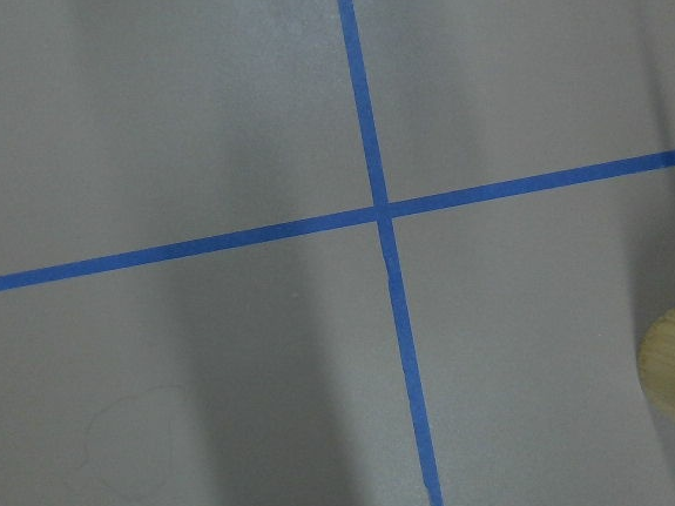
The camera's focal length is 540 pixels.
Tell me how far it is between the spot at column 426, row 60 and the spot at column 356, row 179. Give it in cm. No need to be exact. about 9cm
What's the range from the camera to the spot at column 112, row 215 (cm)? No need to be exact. about 37cm
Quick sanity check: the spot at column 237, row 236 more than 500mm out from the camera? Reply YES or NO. NO
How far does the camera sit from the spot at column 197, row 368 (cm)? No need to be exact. about 37cm
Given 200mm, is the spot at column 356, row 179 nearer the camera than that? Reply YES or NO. NO
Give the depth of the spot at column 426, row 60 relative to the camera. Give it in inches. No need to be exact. about 14in
